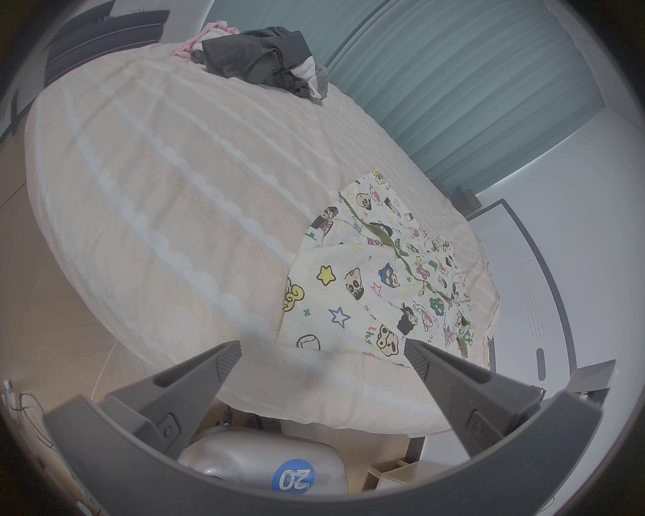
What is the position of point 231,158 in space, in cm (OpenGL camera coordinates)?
(-12.1, 13.4, -19.7)

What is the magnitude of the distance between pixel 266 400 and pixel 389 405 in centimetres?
17.5

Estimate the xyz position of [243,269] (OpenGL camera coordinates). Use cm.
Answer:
(-7.5, -1.1, -15.7)

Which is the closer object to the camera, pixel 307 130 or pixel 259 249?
pixel 259 249

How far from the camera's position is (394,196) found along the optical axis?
0.451 m

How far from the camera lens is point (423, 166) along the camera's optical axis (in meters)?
1.370

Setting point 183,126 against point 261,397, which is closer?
point 261,397

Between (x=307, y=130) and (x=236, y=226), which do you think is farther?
(x=307, y=130)

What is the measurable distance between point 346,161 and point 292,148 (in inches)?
6.02

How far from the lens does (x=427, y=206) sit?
2.280ft

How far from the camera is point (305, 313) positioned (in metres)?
0.172

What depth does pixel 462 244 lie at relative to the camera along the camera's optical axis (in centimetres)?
71.0

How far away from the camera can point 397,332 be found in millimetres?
240

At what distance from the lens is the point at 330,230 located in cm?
23.7

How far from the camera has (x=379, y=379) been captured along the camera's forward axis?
194 millimetres

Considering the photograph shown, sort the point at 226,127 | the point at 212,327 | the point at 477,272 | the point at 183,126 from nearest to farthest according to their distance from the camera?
the point at 212,327 → the point at 183,126 → the point at 226,127 → the point at 477,272

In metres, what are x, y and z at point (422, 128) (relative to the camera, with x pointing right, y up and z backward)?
(0.834, 1.079, -1.114)

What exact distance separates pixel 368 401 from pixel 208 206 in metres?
0.293

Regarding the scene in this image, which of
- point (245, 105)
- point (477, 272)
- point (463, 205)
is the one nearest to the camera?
point (245, 105)

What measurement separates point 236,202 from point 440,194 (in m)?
1.368

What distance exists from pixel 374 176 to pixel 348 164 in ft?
0.281

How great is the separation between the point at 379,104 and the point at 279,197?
1.549m

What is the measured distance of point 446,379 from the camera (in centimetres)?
5.1
